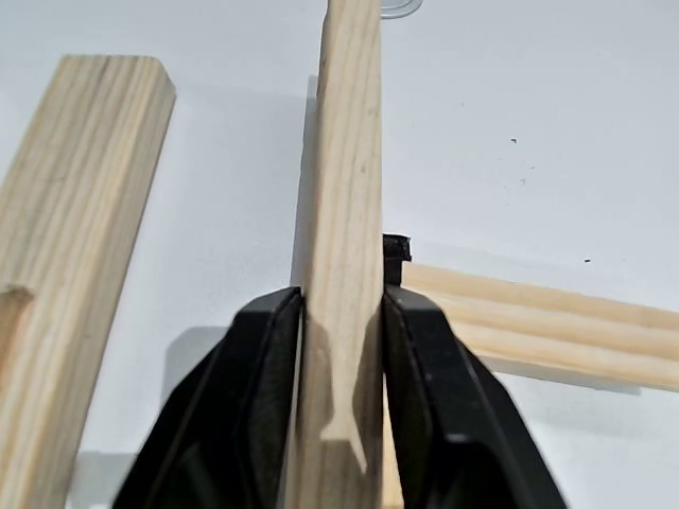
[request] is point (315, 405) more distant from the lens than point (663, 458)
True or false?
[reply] false
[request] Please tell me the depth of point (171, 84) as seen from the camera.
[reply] 14.0 centimetres
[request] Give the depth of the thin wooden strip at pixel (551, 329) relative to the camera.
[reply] 12.0 centimetres
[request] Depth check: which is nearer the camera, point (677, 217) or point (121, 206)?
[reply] point (121, 206)
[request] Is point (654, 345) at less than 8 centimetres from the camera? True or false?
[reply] false
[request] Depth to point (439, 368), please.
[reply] 6.1 centimetres
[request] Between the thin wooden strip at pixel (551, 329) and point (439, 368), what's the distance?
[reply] 8.4 centimetres
